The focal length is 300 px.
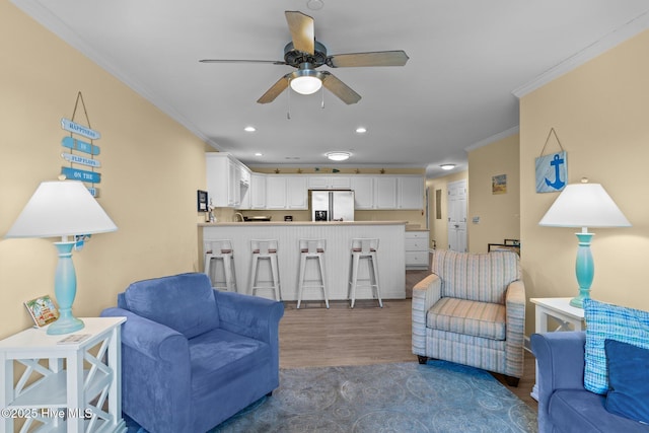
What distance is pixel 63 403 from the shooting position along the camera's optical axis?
4.62 feet

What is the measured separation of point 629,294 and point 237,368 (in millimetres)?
2597

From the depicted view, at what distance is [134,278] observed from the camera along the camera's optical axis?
268cm

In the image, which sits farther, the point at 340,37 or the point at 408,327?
the point at 408,327

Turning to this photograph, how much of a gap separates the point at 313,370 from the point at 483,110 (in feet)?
10.9

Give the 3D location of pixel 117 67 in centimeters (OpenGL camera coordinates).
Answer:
(-166, 119, -240)

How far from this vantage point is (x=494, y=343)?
2.23m

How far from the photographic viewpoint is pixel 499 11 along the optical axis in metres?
1.77

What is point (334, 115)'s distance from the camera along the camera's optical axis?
360 cm

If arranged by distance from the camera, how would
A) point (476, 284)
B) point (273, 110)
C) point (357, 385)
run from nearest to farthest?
point (357, 385)
point (476, 284)
point (273, 110)

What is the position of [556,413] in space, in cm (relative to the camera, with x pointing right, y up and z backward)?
(104, -88, -135)

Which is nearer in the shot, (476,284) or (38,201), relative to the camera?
(38,201)

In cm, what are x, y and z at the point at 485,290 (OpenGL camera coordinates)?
(145, -67, -271)

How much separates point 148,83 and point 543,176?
363 centimetres

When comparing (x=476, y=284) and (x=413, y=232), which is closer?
(x=476, y=284)

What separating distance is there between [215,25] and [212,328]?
6.82 ft

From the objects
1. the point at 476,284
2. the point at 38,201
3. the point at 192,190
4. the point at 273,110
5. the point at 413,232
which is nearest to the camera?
the point at 38,201

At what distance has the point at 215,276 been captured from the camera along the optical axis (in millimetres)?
4508

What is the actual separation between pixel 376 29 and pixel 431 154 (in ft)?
14.5

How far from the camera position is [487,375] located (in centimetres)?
236

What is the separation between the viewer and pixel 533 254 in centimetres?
280

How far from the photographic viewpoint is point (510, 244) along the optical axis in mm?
4250

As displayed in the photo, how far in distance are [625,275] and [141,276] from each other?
3820 mm
